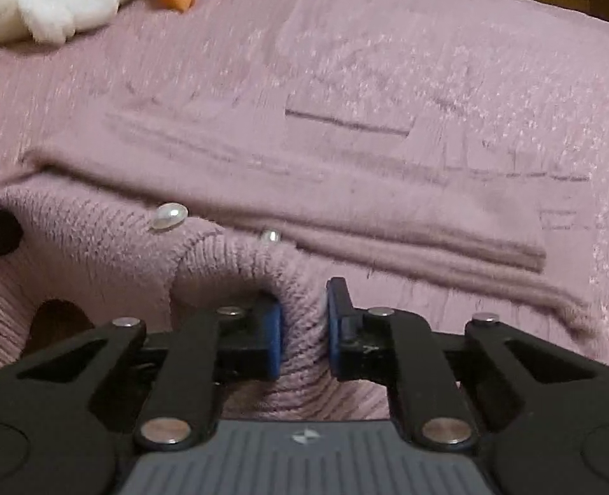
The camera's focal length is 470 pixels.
Input: Estimate how far from the lens point (410, 223) is.
Output: 33 centimetres
Input: Estimate how far from the lens point (529, 311) is.
Output: 28 centimetres
Input: Estimate how far from the lens point (541, 46) is.
Output: 79 centimetres
Input: Estimate how far from the lens point (85, 260) is.
Output: 15 centimetres
Input: Estimate how far from the lens point (453, 195) is.
Output: 36 centimetres
Input: Estimate how far from the lens point (265, 190) is.
Output: 35 centimetres
Input: In this image, is point (394, 86) over 80 centimetres away from the camera? Answer yes or no.
Output: No
